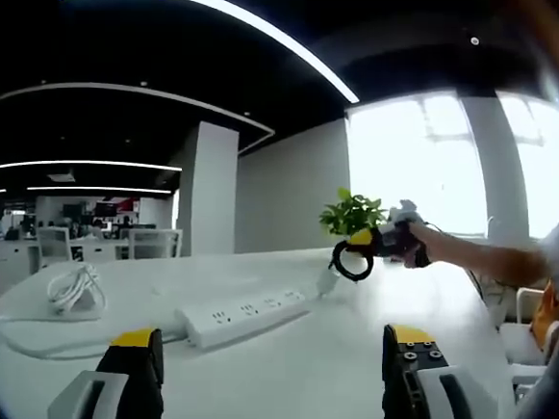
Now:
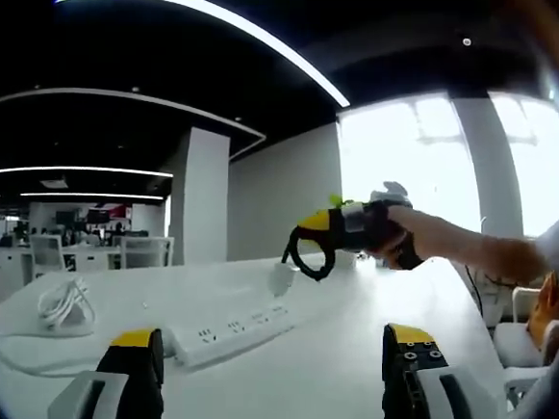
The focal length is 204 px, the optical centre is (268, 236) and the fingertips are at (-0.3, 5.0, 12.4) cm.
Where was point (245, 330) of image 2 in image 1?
[259, 313]
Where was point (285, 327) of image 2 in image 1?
[298, 312]
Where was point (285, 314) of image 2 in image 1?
[297, 299]
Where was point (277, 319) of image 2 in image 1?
[289, 303]
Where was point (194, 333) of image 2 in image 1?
[209, 315]
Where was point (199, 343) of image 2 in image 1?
[213, 324]
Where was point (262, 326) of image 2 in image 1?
[274, 309]
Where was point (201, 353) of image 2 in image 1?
[215, 334]
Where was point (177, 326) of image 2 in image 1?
[190, 309]
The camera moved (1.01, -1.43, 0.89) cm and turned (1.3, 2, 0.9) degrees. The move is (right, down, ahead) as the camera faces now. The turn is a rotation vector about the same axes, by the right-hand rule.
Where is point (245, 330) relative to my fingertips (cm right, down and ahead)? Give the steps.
Same point in image 1: (259, 313)
Lens distortion: too large to triangulate
Depth by eye ≈ 24.8 cm
Right of the camera ≈ -3.0 cm
Down from the camera ≈ 12.5 cm
Offset = (right, down, depth) - fingertips = (-3.0, 12.5, 24.8) - (-0.3, 5.0, 12.4) = (-2.7, 7.5, 12.4) cm
Between the fingers? no
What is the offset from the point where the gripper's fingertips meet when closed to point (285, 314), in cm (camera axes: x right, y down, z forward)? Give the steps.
Same point in image 1: (297, 299)
Lens distortion: too large to triangulate
Depth by eye ≈ 30.5 cm
Right of the camera ≈ 2.7 cm
Down from the camera ≈ 12.3 cm
Offset = (right, down, depth) - fingertips = (2.7, 12.3, 30.5) - (-0.3, 5.0, 12.4) = (3.0, 7.3, 18.1) cm
Between the fingers? no
